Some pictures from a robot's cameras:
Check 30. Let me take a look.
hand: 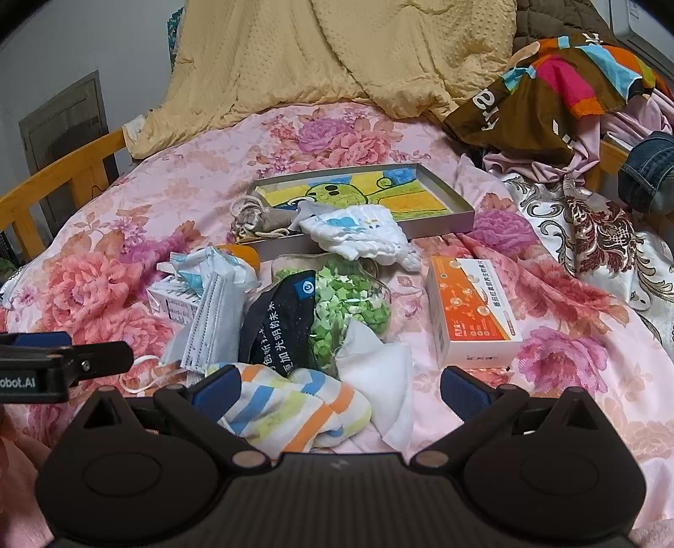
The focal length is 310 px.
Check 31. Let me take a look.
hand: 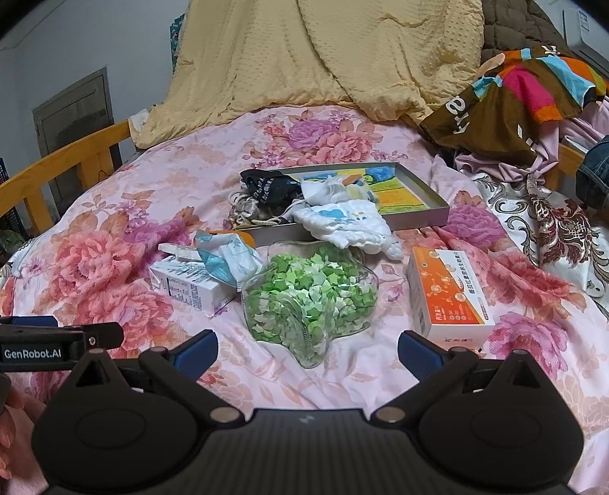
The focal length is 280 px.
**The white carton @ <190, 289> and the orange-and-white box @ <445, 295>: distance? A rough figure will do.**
Estimated: 288 mm.

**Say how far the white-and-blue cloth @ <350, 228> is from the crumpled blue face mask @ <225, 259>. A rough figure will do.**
Best guess: 150 mm.

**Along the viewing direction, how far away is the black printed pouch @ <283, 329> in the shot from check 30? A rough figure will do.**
Looks like 246 mm.

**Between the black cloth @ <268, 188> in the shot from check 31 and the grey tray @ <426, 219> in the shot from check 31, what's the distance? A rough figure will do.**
About 258 mm apart.

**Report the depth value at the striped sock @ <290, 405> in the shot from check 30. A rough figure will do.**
Around 192 mm.

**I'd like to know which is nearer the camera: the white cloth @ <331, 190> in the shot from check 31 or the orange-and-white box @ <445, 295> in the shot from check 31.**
The orange-and-white box is nearer the lens.

